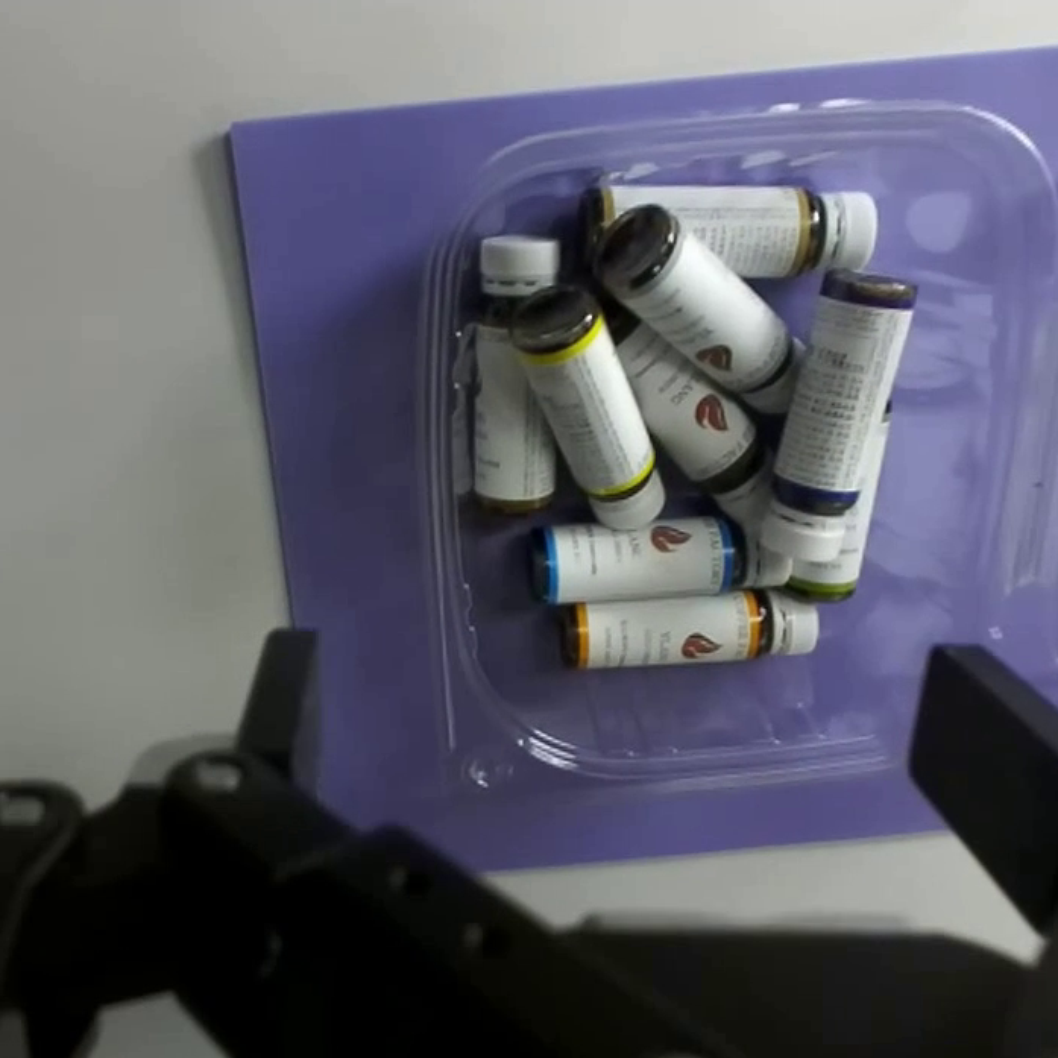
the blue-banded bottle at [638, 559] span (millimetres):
67
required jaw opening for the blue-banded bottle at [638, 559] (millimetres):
23
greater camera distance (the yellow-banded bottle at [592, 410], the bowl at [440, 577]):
bowl
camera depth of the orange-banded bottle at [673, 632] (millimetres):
341
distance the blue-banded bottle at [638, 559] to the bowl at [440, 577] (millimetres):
64
